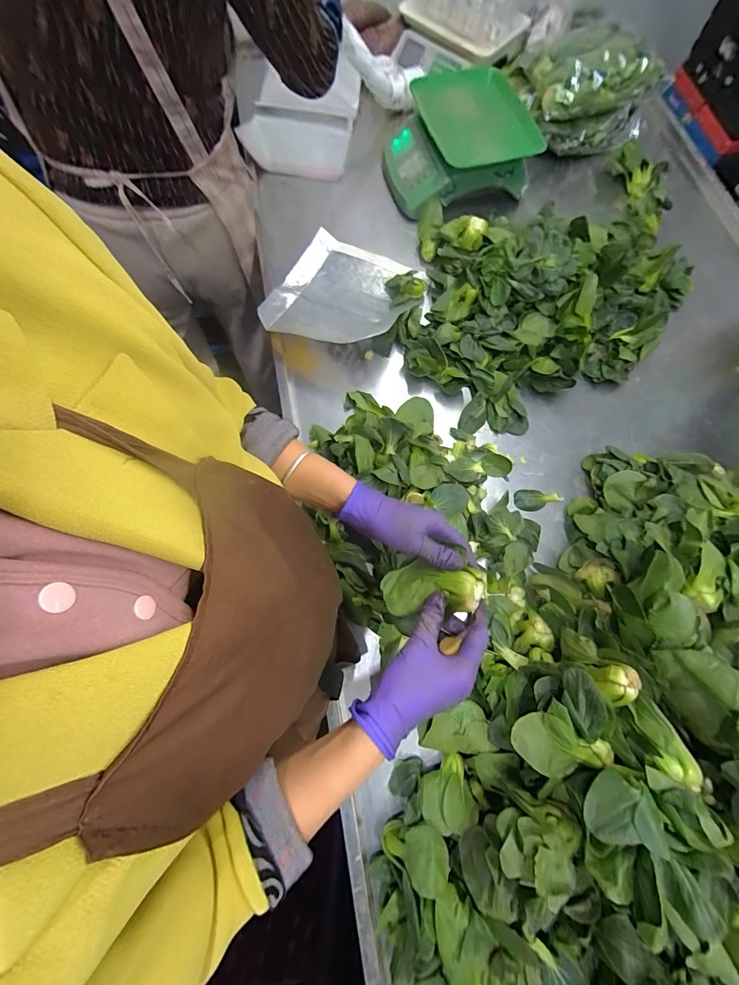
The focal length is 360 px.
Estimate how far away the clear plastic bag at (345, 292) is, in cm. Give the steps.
Endpoints: (258, 313), (409, 270)
True size ≈ 31.2 cm
Apparent size = sqrt((409 - 258)^2 + (313 - 270)^2) = 157 px
Depth = focal length * true size / apparent size = 360 * 31.2 / 157 = 71.5 cm
